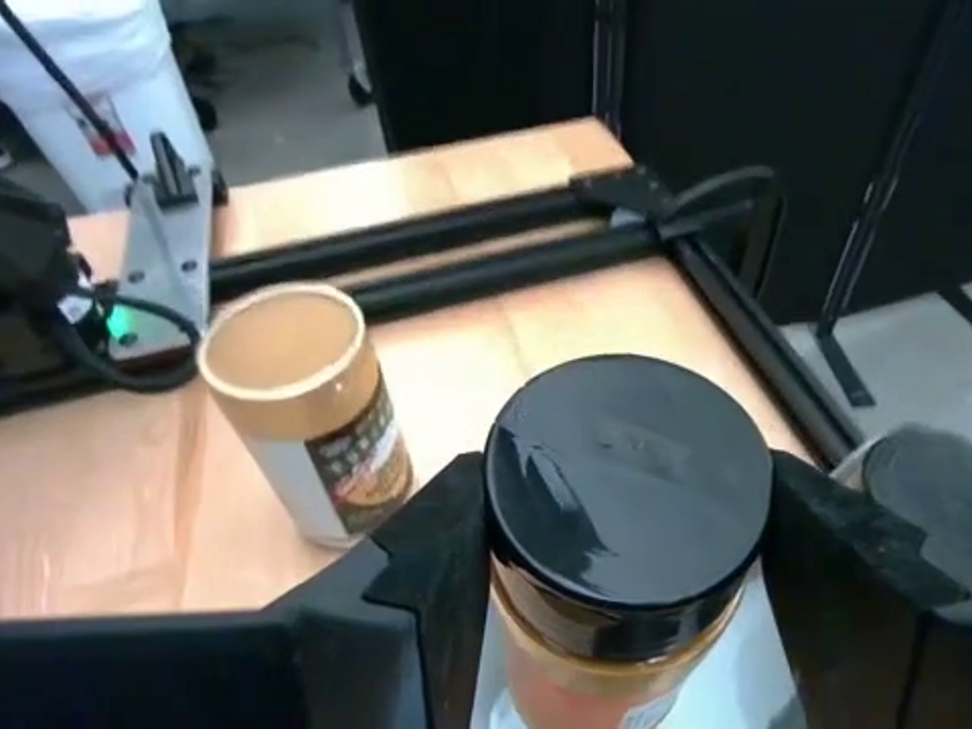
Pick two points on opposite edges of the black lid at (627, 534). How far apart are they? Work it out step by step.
Physical size ~ 4.7 cm
Opposite edges: (627, 355), (627, 659)
Apparent size = 659 - 355 = 304 px
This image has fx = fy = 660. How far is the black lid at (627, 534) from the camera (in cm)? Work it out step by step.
Distance = focal length * physical size / apparent size = 660 * 4.7 / 304 = 10.2 cm
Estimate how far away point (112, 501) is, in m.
0.318
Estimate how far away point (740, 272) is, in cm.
43.2
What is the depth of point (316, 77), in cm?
251.1
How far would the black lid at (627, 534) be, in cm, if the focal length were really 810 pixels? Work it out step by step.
Distance = focal length * physical size / apparent size = 810 * 4.7 / 304 = 12.5 cm
